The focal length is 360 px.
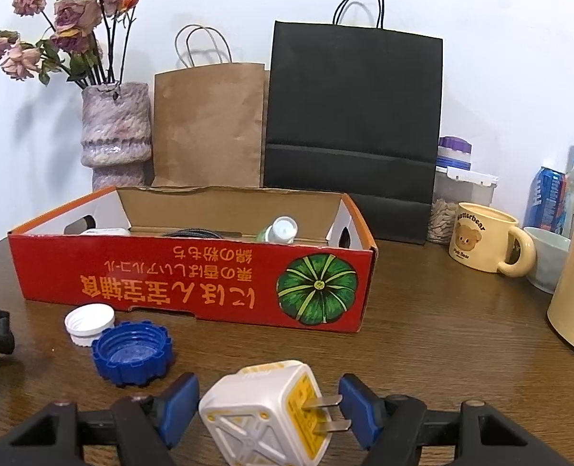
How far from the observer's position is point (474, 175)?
1.563 feet

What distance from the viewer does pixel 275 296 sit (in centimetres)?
25.8

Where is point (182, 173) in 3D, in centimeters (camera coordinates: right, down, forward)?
(-17.5, -10.5, 58.5)

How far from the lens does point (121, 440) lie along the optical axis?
0.061 m

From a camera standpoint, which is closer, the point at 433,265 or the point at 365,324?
the point at 365,324

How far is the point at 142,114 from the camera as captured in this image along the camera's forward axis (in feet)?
1.828

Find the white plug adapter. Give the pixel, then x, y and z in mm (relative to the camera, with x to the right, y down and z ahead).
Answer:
(269, 417), at (-5, 59, 102)

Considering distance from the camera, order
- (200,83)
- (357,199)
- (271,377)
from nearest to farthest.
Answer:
(271,377) < (357,199) < (200,83)

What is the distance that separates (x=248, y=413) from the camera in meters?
0.105

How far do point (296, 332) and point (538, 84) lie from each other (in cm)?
65.5

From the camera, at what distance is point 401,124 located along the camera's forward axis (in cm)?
47.4

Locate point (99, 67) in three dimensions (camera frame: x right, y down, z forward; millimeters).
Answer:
(-314, -303, 509)

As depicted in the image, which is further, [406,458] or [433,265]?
[433,265]

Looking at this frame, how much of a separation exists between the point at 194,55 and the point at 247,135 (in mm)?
208

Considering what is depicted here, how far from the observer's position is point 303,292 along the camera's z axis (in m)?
0.256

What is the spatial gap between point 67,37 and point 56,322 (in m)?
0.436

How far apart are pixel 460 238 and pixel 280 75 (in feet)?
1.112

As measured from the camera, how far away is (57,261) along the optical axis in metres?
0.258
